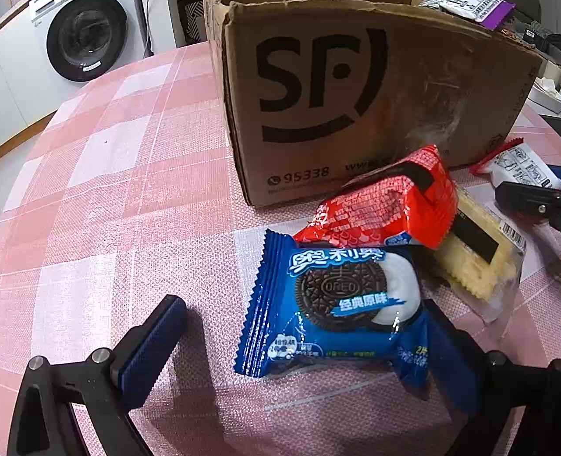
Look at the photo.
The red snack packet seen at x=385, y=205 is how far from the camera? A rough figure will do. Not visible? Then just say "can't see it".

11 cm

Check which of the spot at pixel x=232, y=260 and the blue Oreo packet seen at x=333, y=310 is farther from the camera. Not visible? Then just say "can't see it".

The spot at pixel x=232, y=260

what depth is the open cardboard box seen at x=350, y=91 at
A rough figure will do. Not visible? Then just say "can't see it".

11 cm

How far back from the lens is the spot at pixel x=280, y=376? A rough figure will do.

12 cm

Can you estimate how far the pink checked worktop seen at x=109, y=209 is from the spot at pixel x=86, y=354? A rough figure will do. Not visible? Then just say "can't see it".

12 cm

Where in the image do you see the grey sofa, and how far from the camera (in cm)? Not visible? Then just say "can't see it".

can't see it

